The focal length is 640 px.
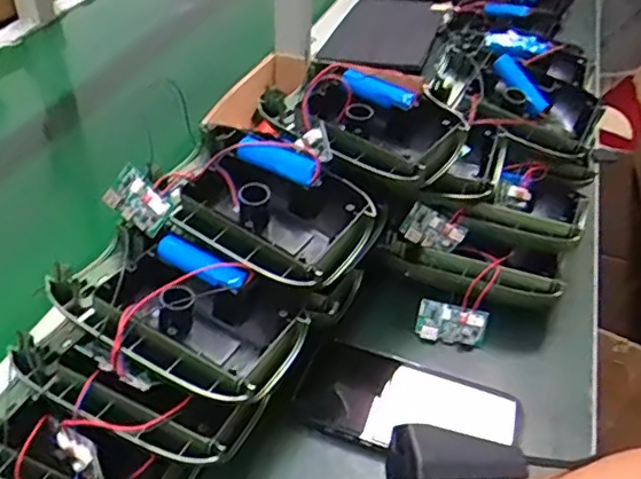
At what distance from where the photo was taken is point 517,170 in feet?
1.910

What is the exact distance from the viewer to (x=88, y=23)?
179.6 cm

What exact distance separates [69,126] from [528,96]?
2.703 feet

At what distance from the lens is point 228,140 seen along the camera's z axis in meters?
0.486

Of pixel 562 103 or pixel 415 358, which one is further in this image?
pixel 562 103

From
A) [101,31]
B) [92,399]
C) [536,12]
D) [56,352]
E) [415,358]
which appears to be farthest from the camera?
[101,31]

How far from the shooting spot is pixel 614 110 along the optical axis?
154.3cm

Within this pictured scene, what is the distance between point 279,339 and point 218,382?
48 millimetres

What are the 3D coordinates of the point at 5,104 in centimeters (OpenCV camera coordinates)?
(-51.9, -22.1, 105.0)

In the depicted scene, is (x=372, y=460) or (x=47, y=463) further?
(x=372, y=460)

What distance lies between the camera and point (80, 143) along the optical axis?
3.760 feet

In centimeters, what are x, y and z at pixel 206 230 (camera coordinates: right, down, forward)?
(-7.9, -0.6, 44.7)

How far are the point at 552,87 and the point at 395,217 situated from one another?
0.622 feet

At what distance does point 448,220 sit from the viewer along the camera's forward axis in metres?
0.544

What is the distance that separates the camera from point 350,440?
17.73 inches

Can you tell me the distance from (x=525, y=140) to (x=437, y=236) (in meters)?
0.120

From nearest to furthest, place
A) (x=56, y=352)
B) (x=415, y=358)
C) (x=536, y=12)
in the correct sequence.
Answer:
(x=56, y=352) → (x=415, y=358) → (x=536, y=12)

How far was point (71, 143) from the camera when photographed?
112.5cm

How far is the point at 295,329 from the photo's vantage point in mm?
409

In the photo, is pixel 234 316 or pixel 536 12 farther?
pixel 536 12

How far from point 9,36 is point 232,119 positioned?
1.711ft

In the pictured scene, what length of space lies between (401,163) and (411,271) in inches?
4.35

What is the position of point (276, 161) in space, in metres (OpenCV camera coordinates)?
(-0.032, -0.057, 0.470)
